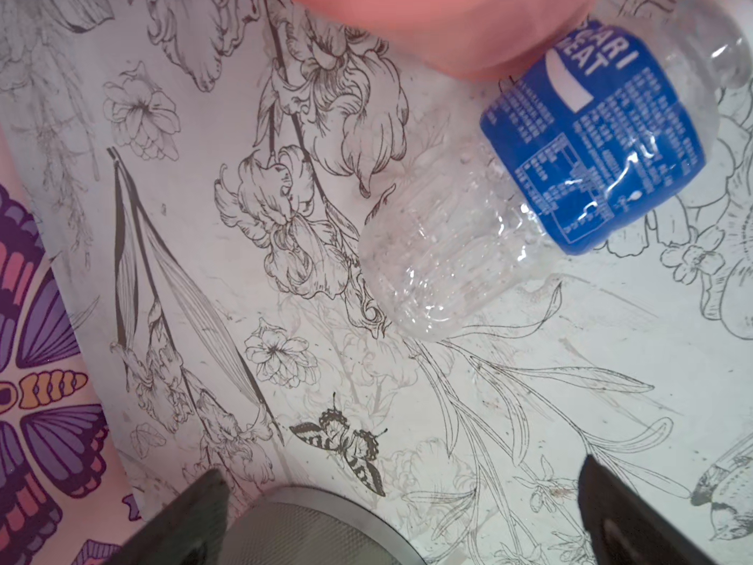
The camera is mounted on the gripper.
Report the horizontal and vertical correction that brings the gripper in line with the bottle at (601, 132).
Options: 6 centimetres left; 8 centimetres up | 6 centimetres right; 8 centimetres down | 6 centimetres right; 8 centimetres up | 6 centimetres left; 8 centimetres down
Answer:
6 centimetres right; 8 centimetres up
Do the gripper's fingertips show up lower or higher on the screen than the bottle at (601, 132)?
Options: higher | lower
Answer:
lower
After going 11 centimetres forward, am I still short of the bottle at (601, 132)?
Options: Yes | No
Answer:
No
